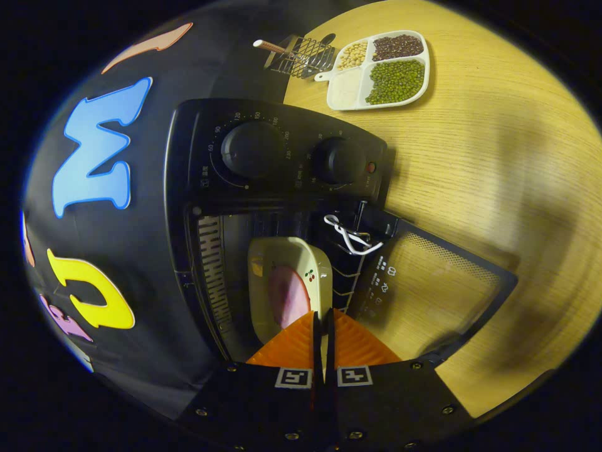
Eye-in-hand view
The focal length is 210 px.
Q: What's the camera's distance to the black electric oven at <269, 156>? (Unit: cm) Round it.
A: Approximately 11 centimetres.
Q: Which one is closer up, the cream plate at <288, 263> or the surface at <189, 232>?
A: Closer: the surface at <189, 232>
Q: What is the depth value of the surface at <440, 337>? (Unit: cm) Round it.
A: 12 centimetres or so.
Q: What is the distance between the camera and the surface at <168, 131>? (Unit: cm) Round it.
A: I'd estimate 8 centimetres.
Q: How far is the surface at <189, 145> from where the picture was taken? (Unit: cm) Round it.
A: 9 centimetres from the camera.
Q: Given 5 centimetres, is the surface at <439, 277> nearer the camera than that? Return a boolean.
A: False
